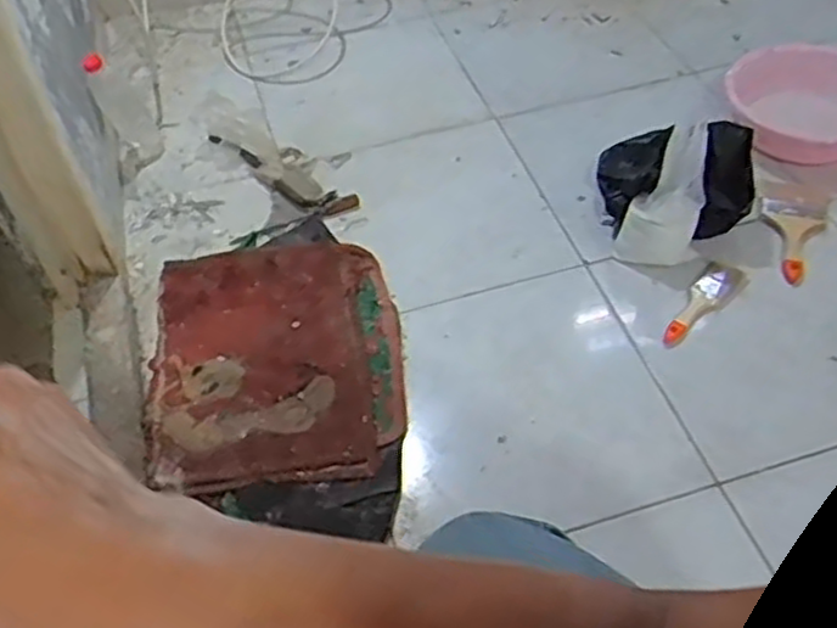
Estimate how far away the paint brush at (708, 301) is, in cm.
120.9
